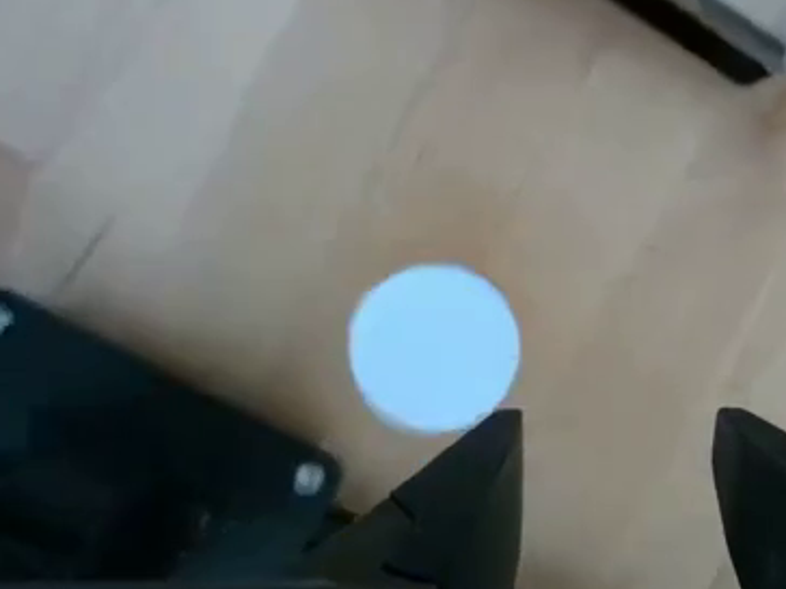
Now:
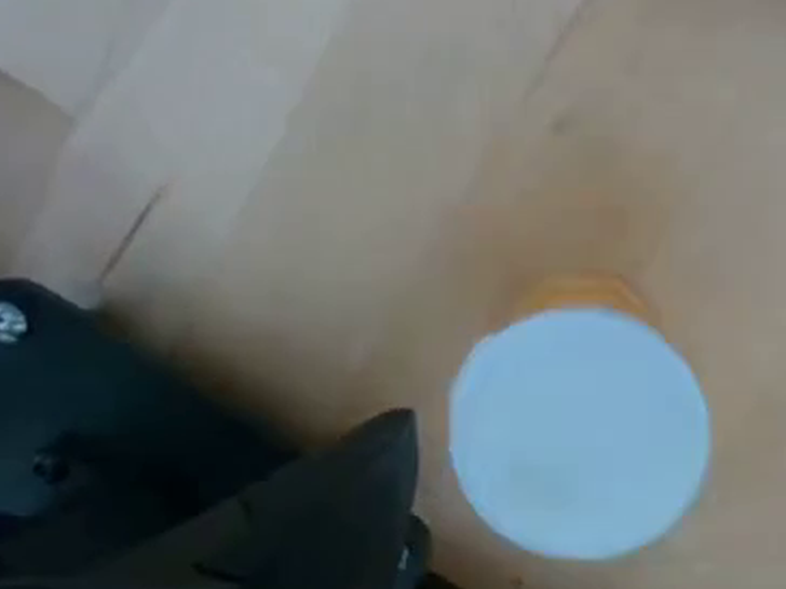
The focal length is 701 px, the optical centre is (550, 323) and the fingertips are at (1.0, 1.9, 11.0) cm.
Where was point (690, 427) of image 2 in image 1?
[508, 348]
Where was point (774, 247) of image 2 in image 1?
[575, 235]
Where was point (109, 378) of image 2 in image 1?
[78, 363]
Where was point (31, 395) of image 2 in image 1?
[10, 381]
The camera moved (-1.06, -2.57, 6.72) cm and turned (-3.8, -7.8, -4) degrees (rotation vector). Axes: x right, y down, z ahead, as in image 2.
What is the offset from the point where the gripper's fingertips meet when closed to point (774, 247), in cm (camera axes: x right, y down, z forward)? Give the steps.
Match in image 1: (575, 235)
Lens distortion: small
Corrected for the turn = (575, 235) rotated by (3.8, 7.8, 4) degrees = (680, 191)
Disparity in x = 680 - 774 = -94 px
Pixels from centre = 680 - 550 = 130 px
Depth = (focal length * move right - pixels from centre * move ahead) / disparity = (701 * (-1.06) - 130 * 6.72) / (-94) = (-743.06 - 873.6) / (-94) = -1616.66 / (-94) = 17.2 cm
Right of the camera = (x - centre x) * depth / focal length = (774 - 550) * 17.2 / 701 = 5.5 cm
Down from the camera = (y - centre y) * depth / focal length = (247 - 323) * 17.2 / 701 = -1.9 cm
From the fingertips = (right, down, depth) - fingertips = (5.5, -1.9, 17.2) - (1.0, 1.9, 11.0) = (4.5, -3.8, 6.2) cm
Between the fingers? no
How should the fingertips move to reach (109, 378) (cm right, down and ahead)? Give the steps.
Match in image 1: (78, 363)
Lens distortion: small
Corrected for the turn = (78, 363) rotated by (3.8, 7.8, 4) degrees = (206, 288)
Disparity in x = 206 - 109 = 97 px
Pixels from centre = 206 - 550 = -344 px
Depth = (focal length * move right - pixels from centre * move ahead) / disparity = (701 * (-1.06) - (-344) * 6.72) / 97 = (-743.06 - (-2311.68)) / 97 = 1568.62 / 97 = 16.2 cm
Right of the camera = (x - centre x) * depth / focal length = (109 - 550) * 16.2 / 701 = -10.2 cm
Down from the camera = (y - centre y) * depth / focal length = (378 - 323) * 16.2 / 701 = 1.3 cm
From the fingertips = (right, down, depth) - fingertips = (-10.2, 1.3, 16.2) - (1.0, 1.9, 11.0) = (-11.2, -0.6, 5.2) cm
Between the fingers? no
